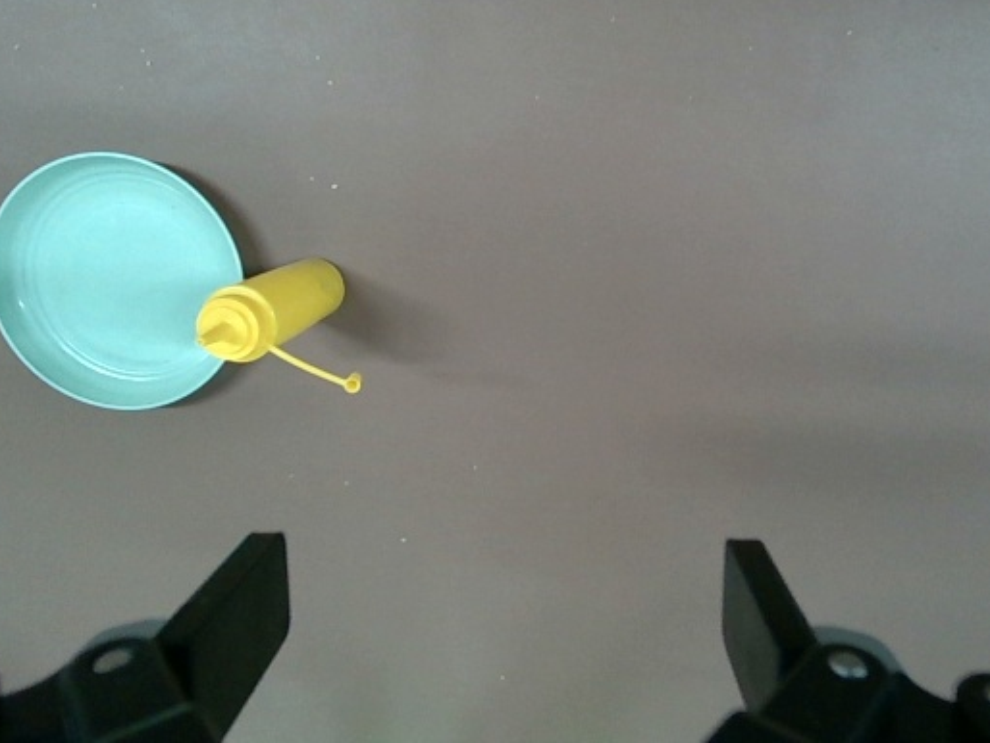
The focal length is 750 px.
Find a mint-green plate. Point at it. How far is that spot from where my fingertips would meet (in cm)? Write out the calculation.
Where the fingertips would meet: at (512, 555), depth ≈ 16.4 cm
Mint-green plate: at (108, 253), depth ≈ 57.9 cm
Forward = object depth - fingertip depth = 57.9 - 16.4 = 41.5 cm
Right of the fingertips ≈ -34.3 cm
Down from the fingertips ≈ -8.4 cm
Distance = sqrt(forward^2 + right^2 + down^2) = sqrt(41.5^2 + (-34.3)^2 + (-8.4)^2) = 54.5 cm
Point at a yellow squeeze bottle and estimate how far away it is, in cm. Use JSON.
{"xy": [262, 310], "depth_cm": 44.7}
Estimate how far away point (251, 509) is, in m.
0.617
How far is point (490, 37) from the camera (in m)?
0.548
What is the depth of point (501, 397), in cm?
59.2
